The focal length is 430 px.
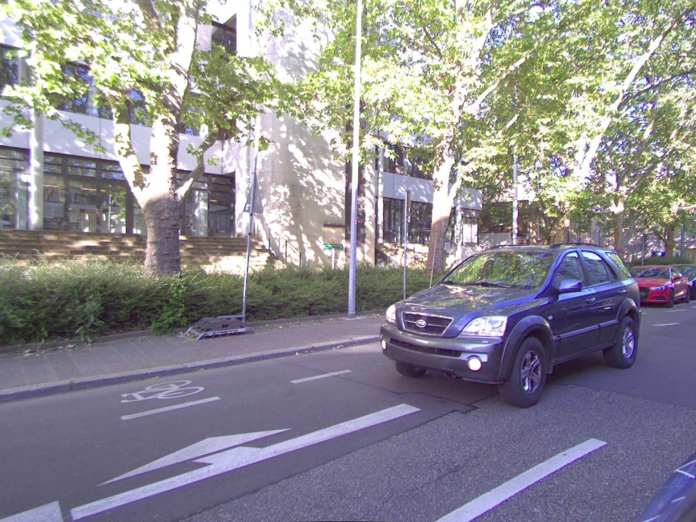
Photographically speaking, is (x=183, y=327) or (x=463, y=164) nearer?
(x=183, y=327)

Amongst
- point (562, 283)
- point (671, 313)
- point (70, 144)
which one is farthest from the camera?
point (70, 144)

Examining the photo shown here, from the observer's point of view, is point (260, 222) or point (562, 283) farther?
point (260, 222)

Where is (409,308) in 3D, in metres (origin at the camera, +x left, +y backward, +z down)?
(-0.73, -5.15, 0.54)

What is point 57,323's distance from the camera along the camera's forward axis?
22.4ft

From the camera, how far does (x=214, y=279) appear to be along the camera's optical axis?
32.1 feet

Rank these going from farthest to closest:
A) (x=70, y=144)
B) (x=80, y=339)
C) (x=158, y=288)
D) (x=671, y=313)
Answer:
(x=70, y=144), (x=671, y=313), (x=158, y=288), (x=80, y=339)

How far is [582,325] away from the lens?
5254 mm

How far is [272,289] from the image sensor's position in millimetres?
10497

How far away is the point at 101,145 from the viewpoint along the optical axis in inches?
420

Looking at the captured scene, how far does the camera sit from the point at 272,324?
9.12 metres

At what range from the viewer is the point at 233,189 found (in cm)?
2267

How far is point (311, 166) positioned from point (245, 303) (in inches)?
468

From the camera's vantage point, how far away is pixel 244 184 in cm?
1867

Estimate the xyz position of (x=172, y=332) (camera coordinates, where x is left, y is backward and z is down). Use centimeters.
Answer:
(319, -782, 125)

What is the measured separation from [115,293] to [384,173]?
24.0m

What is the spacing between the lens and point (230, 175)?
887 inches

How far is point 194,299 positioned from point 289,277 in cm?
334

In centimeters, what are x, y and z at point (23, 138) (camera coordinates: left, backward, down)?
(1271, -1667, -463)

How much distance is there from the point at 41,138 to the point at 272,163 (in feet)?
27.5

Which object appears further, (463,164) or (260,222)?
(260,222)

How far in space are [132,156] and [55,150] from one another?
11.8 m

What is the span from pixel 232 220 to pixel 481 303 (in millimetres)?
19657
